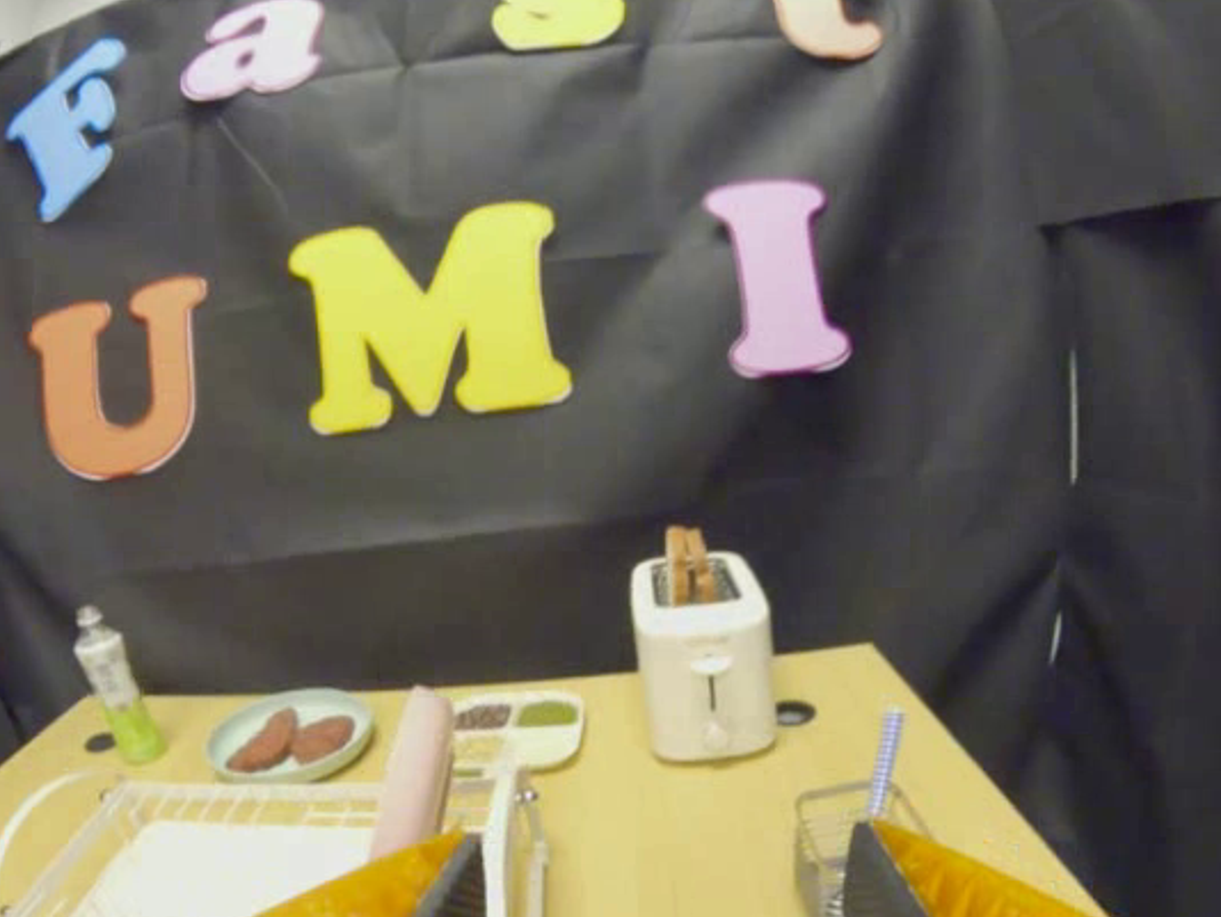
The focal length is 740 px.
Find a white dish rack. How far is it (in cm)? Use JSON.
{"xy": [190, 856], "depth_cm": 47.9}
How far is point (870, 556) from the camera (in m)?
1.03
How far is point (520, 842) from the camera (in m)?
0.54
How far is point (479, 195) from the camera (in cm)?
82.5
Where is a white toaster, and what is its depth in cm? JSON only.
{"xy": [709, 639], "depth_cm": 64.7}
